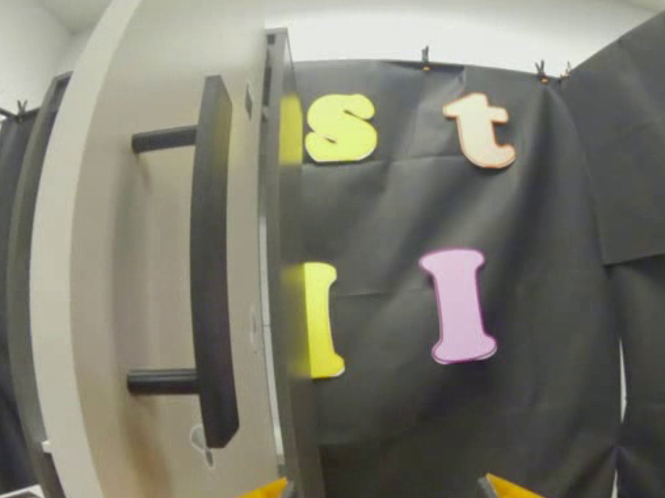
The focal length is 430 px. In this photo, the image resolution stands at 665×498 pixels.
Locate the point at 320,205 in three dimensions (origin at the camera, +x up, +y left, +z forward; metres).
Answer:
(0.120, 0.029, 1.003)

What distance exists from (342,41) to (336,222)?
686 mm

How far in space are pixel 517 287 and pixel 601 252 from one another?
24.5 centimetres

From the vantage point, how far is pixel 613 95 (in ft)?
2.687

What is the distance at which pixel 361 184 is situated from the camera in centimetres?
101.5

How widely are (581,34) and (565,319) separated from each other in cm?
106.2

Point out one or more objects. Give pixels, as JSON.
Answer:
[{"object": "cabinet door", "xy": [158, 286]}]

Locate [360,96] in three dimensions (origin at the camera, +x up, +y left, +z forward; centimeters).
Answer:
(48.0, -6.3, 109.0)

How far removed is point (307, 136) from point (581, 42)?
3.091 feet

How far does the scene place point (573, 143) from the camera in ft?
3.151

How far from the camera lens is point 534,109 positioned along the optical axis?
1014 millimetres

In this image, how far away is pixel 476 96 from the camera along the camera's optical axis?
105.4 centimetres

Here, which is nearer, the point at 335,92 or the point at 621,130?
the point at 621,130

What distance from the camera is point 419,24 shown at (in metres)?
1.140

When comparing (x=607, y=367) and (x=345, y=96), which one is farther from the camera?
(x=345, y=96)

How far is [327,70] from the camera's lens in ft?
3.696

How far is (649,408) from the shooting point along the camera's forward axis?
65.8 centimetres

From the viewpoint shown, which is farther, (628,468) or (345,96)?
(345,96)
